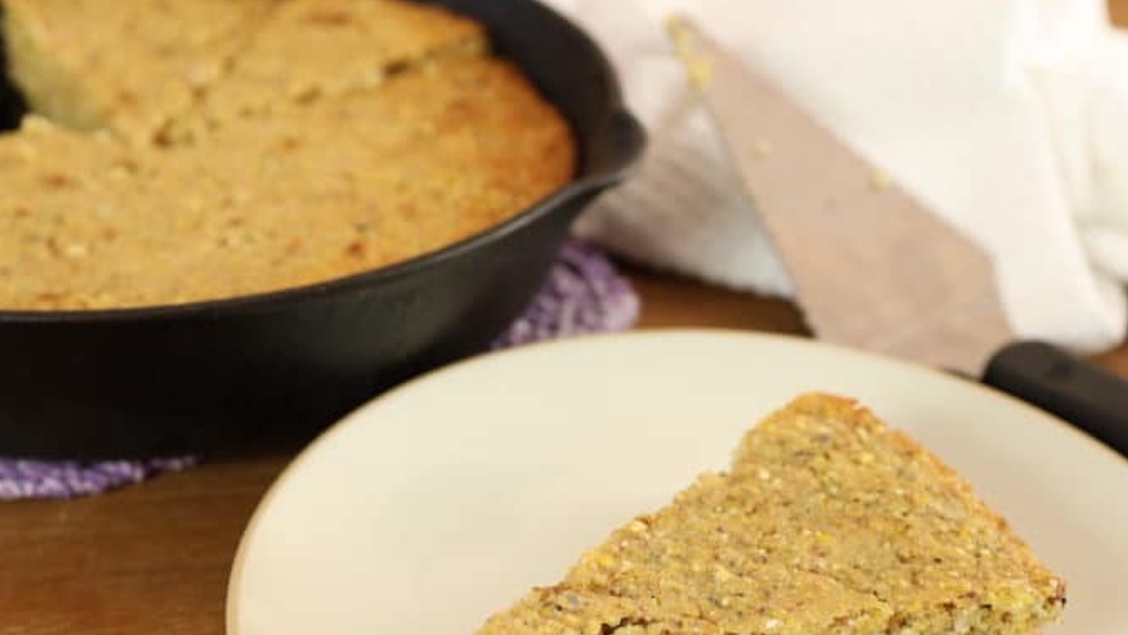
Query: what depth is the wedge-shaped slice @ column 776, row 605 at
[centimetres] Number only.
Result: 45.5
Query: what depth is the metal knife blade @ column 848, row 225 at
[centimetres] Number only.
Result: 59.7
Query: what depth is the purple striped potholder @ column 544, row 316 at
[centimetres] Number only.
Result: 59.0
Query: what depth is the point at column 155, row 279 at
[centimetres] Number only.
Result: 53.0
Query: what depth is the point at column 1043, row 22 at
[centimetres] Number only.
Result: 63.9
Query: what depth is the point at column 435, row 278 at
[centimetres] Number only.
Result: 50.8
